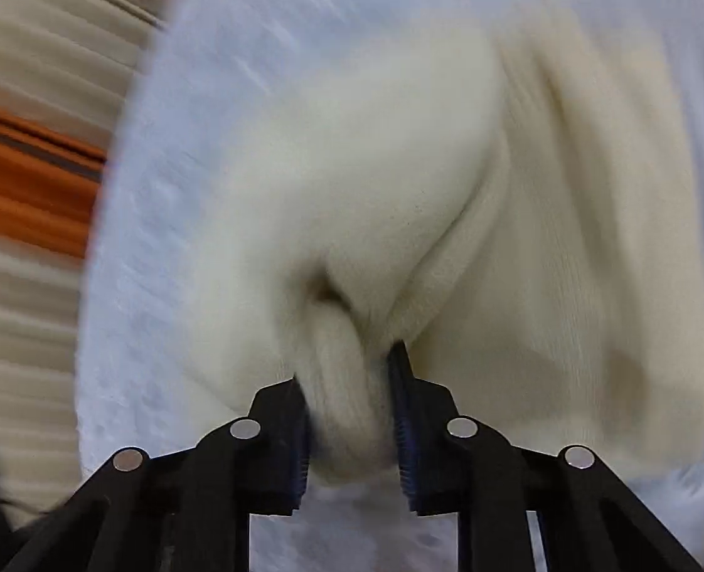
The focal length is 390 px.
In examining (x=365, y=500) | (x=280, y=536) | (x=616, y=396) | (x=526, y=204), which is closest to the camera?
(x=616, y=396)

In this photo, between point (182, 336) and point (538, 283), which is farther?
point (182, 336)

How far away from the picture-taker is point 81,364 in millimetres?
592

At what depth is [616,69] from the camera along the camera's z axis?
16.5 centimetres

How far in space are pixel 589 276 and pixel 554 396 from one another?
58 mm

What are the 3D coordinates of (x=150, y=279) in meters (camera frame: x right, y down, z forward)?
(-0.254, -0.005, 0.446)

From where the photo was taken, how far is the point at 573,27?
0.183 meters

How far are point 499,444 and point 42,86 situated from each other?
1.733 meters

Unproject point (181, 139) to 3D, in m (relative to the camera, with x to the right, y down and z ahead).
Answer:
(-0.245, -0.207, 0.494)

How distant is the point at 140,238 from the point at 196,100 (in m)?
0.220

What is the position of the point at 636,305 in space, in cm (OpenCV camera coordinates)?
(13.2, 1.1, 14.6)

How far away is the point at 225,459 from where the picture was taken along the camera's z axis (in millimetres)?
70

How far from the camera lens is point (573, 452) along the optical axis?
68mm

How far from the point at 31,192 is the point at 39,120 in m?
0.292

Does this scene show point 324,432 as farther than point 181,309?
No

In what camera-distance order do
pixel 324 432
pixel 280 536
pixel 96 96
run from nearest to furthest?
1. pixel 324 432
2. pixel 280 536
3. pixel 96 96

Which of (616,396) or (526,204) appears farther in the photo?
(526,204)

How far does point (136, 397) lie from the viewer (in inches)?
16.52

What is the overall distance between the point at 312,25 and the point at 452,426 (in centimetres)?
43.5

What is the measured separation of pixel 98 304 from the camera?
1.883ft

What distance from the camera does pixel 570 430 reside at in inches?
6.00

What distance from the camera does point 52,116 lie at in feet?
3.438

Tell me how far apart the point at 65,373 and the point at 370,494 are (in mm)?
1279
